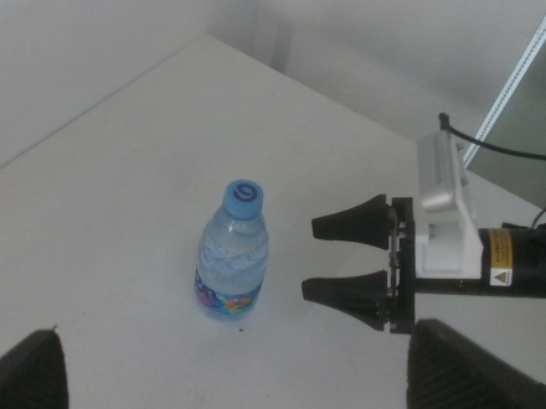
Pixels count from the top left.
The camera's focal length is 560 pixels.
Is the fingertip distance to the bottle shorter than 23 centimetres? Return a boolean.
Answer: False
